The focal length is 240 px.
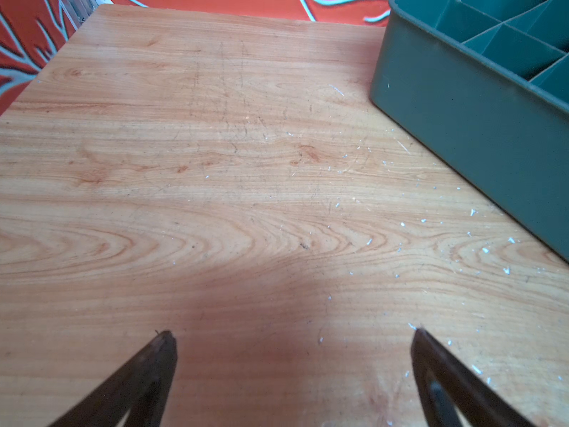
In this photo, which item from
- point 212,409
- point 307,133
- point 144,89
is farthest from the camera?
point 144,89

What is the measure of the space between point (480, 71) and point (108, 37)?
0.402 metres

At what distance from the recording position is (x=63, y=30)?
1.128 feet

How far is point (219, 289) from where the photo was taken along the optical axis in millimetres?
162

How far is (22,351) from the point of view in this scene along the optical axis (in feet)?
0.468

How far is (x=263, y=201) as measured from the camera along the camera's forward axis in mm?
196

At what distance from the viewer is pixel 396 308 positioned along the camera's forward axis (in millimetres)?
160

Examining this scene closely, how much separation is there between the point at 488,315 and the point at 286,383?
141 mm

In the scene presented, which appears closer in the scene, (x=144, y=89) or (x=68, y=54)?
(x=144, y=89)

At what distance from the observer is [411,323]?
0.156 metres

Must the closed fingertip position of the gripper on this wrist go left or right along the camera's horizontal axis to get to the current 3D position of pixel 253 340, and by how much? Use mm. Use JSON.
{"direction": "left", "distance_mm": 20}

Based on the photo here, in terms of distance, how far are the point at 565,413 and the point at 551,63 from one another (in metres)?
0.253

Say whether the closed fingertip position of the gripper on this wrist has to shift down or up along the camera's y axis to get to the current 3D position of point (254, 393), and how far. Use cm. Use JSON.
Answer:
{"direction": "down", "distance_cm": 4.5}

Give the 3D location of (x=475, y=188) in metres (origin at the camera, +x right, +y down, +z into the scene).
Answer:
(0.172, -0.021, 0.210)

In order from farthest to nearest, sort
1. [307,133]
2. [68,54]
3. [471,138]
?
[68,54] → [307,133] → [471,138]

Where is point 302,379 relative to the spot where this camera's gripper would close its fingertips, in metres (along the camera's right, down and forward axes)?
(0.009, 0.041, 0.045)

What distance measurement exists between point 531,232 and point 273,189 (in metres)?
0.212

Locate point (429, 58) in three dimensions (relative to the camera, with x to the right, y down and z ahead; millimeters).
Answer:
(114, -114, 182)

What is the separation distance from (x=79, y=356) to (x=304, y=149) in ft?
0.681

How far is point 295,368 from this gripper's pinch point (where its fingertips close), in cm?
6.0

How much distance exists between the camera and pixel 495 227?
19.3 cm

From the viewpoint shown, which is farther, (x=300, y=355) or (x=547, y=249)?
(x=547, y=249)

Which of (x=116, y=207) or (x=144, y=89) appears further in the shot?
(x=144, y=89)

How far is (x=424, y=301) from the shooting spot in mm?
163

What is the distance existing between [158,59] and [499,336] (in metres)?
0.403

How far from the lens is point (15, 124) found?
0.225 meters

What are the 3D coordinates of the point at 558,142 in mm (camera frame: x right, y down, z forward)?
(169, -41, 142)
